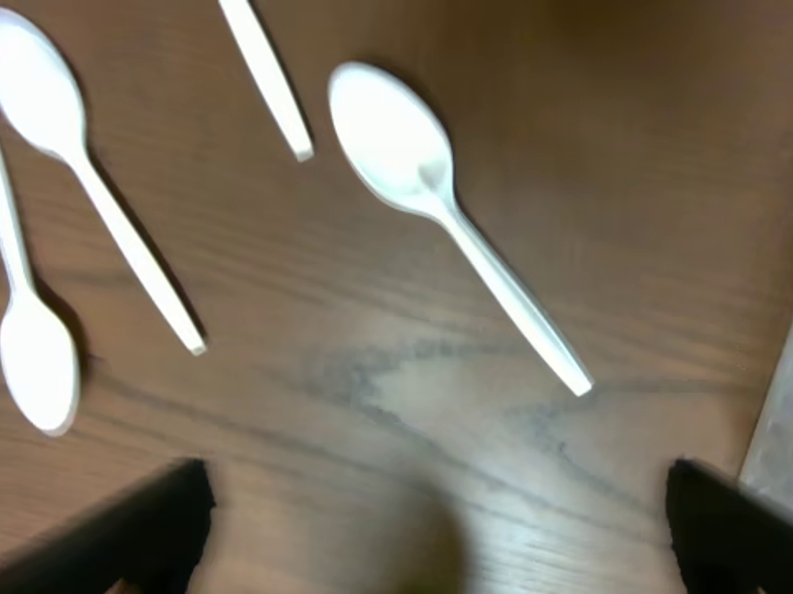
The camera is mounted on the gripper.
How far must the arm move sideways so the gripper is aligned with the white plastic spoon at (23,65)?

17.9 centimetres to the left.

How far does the hand have to reach forward to get level with the white plastic spoon at (23,65)?

Approximately 18.2 centimetres.

Up or down in the image to point at the white plastic spoon at (23,65)?

Up.

